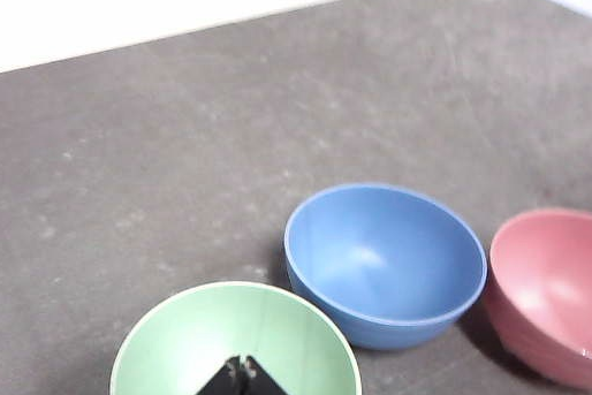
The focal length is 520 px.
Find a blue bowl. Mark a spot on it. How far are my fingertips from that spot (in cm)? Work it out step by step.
Where the fingertips would meet: at (241, 373), depth: about 13.3 cm
Blue bowl: at (385, 265), depth: about 45.9 cm
Ahead = object depth - fingertip depth = 45.9 - 13.3 = 32.6 cm
Right of the fingertips: about 12.6 cm
Down from the fingertips: about -2.9 cm
Distance = sqrt(ahead^2 + right^2 + down^2) = sqrt(32.6^2 + 12.6^2 + (-2.9)^2) = 35.1 cm
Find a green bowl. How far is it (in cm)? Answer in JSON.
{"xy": [198, 342], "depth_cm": 37.7}
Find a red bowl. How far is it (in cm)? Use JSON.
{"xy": [552, 293], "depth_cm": 45.5}
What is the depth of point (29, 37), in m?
0.692
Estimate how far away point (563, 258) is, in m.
0.451
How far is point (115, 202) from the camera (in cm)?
53.0
